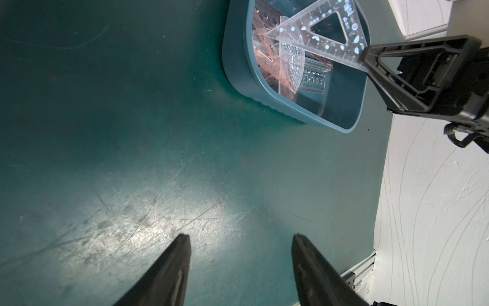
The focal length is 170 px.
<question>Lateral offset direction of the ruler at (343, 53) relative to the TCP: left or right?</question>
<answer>right</answer>
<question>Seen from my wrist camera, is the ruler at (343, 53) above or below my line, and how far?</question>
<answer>up by 9 cm</answer>
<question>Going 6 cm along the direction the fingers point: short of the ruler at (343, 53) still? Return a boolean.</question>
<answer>true</answer>
